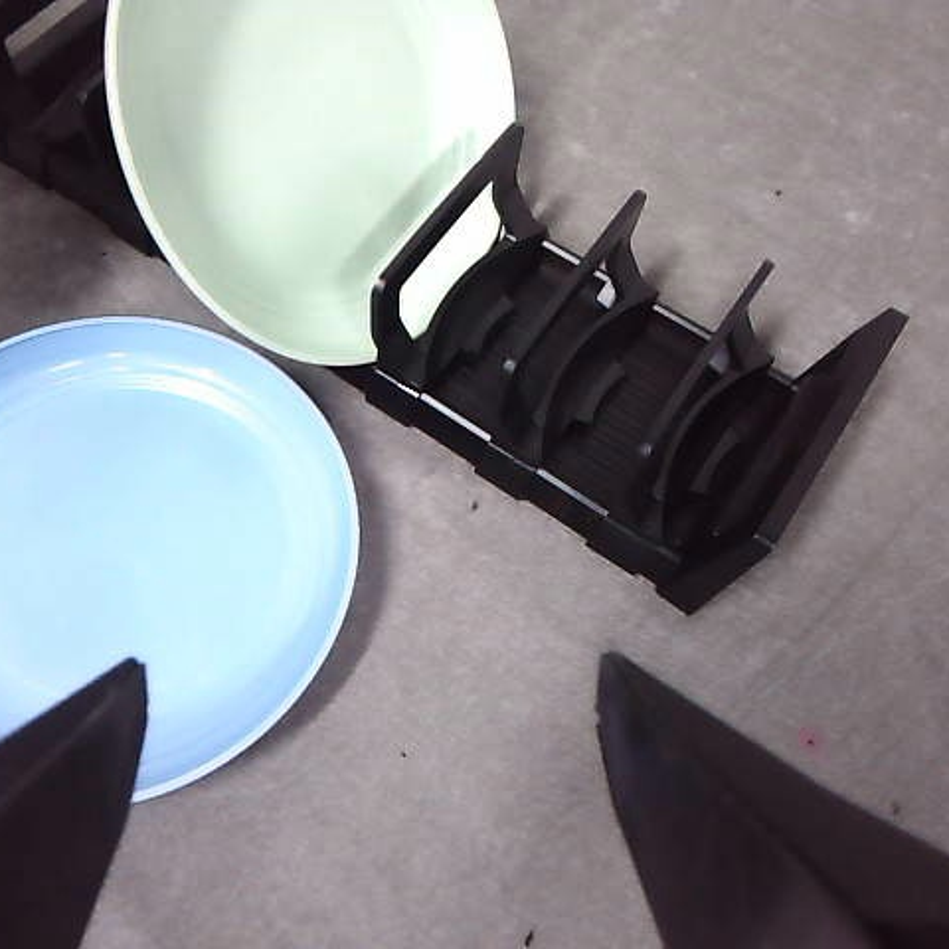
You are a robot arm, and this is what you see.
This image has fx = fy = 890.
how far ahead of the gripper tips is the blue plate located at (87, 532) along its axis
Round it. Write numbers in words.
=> Twenty-three centimetres
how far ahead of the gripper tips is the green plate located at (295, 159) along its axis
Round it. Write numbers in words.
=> Twenty-nine centimetres
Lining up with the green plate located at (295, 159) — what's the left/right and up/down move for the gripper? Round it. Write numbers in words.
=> Left three centimetres, then up six centimetres
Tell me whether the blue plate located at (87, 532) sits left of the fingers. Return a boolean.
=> True
